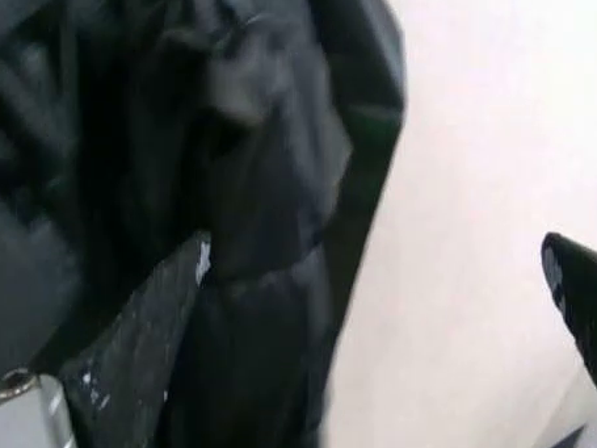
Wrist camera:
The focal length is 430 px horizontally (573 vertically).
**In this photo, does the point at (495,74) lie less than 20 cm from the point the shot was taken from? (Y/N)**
N

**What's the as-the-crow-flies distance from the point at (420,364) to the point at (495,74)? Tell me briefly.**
They're about 25.0 cm apart.

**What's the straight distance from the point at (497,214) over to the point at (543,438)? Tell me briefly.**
~56.0 cm

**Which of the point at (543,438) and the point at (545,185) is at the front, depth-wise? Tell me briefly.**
Pretty sure it's the point at (545,185).

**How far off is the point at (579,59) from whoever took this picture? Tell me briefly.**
Close to 40.7 cm.

